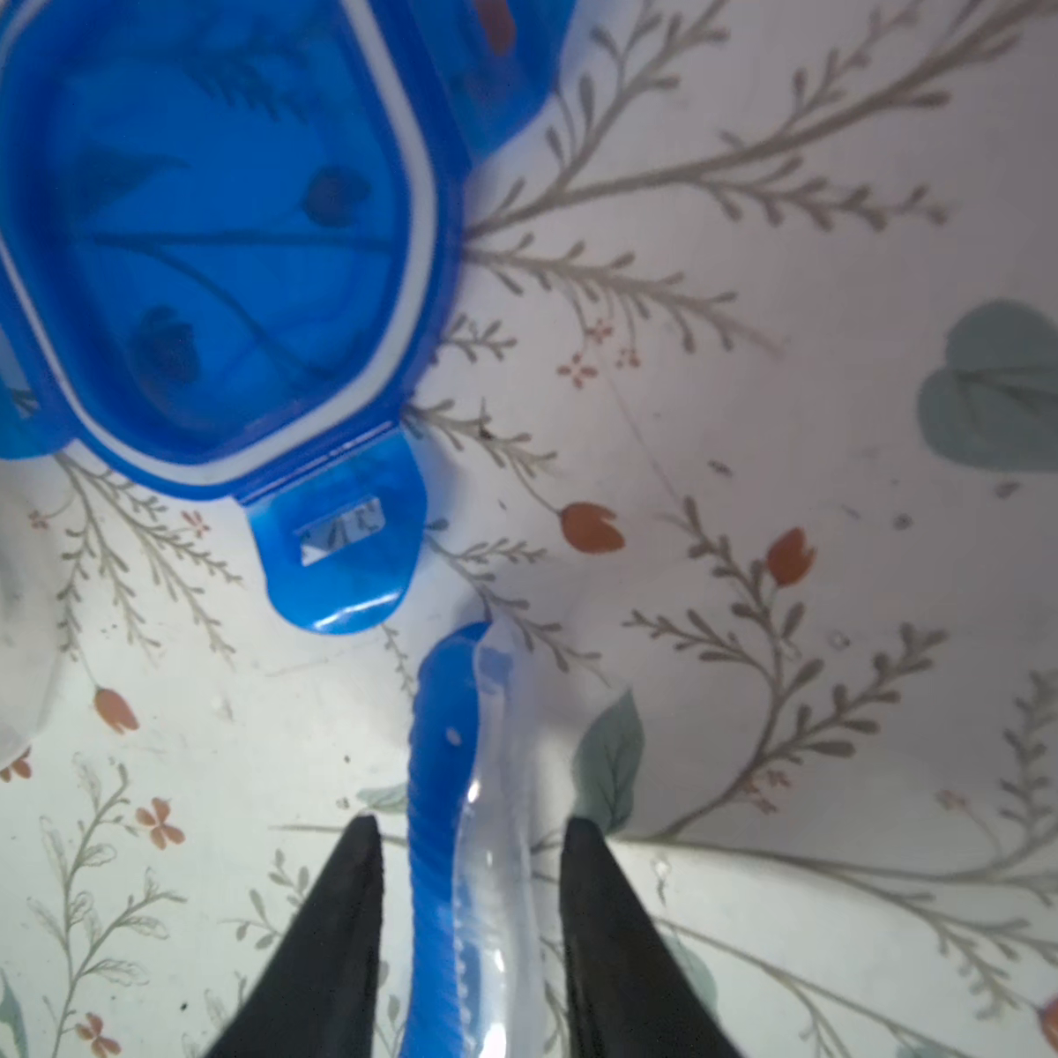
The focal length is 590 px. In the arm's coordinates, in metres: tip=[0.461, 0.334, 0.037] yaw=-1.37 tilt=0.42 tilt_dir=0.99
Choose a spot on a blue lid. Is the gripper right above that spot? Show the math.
Blue lid: pixel (222, 156)
Spot straight below the gripper: (474, 855)
Error right in the image ≈ -0.044 m
Error up in the image ≈ 0.104 m
Image right, in the arm's axes = (cos(yaw), sin(yaw)) = (cos(-1.37), sin(-1.37)) = (0.199, -0.980)
Image up, in the arm's axes = (-sin(yaw), cos(yaw)) = (0.980, 0.199)
Move = error right × image right + error up × image up = -0.044 × (0.199, -0.980) + 0.104 × (0.980, 0.199) = (0.093, 0.064) m
New position = tip + move = (0.461, 0.334) + (0.093, 0.064) = (0.554, 0.398) m
Length of the move = √(0.093² + 0.064²) = 0.113 m
Lined up (within 0.02 m)? 0.113 ≥ 0.02, so no
